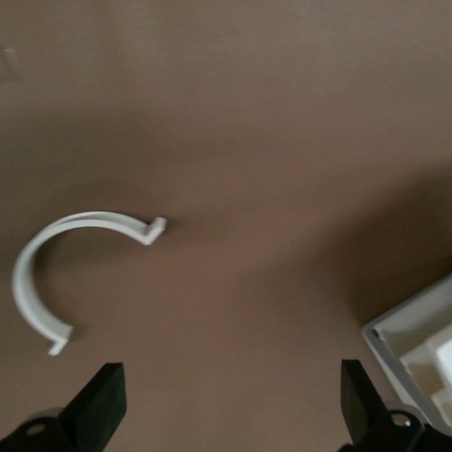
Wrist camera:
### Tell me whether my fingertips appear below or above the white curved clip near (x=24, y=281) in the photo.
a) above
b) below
b

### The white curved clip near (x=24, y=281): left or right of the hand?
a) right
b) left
b

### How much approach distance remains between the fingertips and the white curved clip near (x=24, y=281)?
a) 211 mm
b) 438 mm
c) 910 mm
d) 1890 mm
a

